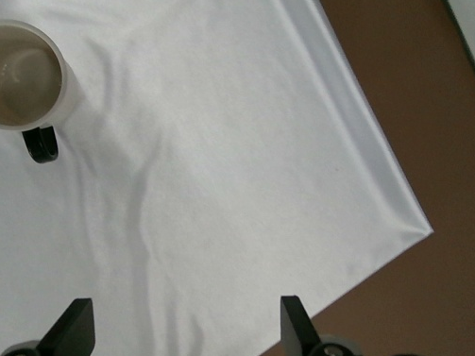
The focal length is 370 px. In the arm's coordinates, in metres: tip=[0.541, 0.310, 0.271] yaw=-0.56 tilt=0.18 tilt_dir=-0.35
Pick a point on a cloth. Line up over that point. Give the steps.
Cloth: at (225, 178)
Spot straight below the gripper: (159, 206)
Error right in the picture ≈ 0.080 m
Error up in the picture ≈ 0.030 m
Picture right, in the arm's axes = (cos(yaw), sin(yaw)) = (cos(-0.56), sin(-0.56)) = (0.847, -0.531)
Picture up, in the arm's axes = (-sin(yaw), cos(yaw)) = (0.531, 0.847)
Move = error right × picture right + error up × picture up = 0.080 × (0.847, -0.531) + 0.030 × (0.531, 0.847) = (0.084, -0.017) m
New position = tip + move = (0.541, 0.310) + (0.084, -0.017) = (0.625, 0.293) m
Distance to move = √(0.084² + (-0.017)²) = 0.086 m
Lined up before moving (within 0.02 m)? 0.086 ≥ 0.02, so no
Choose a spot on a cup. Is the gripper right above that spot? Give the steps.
Cup: at (13, 79)
Spot straight below the gripper: (159, 206)
Error right in the picture ≈ -0.151 m
Error up in the picture ≈ 0.143 m
Picture right, in the arm's axes = (cos(yaw), sin(yaw)) = (cos(-0.56), sin(-0.56)) = (0.847, -0.531)
Picture up, in the arm's axes = (-sin(yaw), cos(yaw)) = (0.531, 0.847)
Move = error right × picture right + error up × picture up = -0.151 × (0.847, -0.531) + 0.143 × (0.531, 0.847) = (-0.052, 0.201) m
New position = tip + move = (0.541, 0.310) + (-0.052, 0.201) = (0.489, 0.511) m
Distance to move = √((-0.052)² + 0.201²) = 0.208 m
Lined up (within 0.02 m)? 0.208 ≥ 0.02, so no
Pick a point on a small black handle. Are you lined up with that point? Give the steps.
Small black handle: at (41, 141)
Spot straight below the gripper: (159, 206)
Error right in the picture ≈ -0.119 m
Error up in the picture ≈ 0.077 m
Picture right, in the arm's axes = (cos(yaw), sin(yaw)) = (cos(-0.56), sin(-0.56)) = (0.847, -0.531)
Picture up, in the arm's axes = (-sin(yaw), cos(yaw)) = (0.531, 0.847)
Move = error right × picture right + error up × picture up = -0.119 × (0.847, -0.531) + 0.077 × (0.531, 0.847) = (-0.060, 0.128) m
New position = tip + move = (0.541, 0.310) + (-0.060, 0.128) = (0.481, 0.438) m
Distance to move = √((-0.060)² + 0.128²) = 0.141 m
Lined up (within 0.02 m)? 0.141 ≥ 0.02, so no
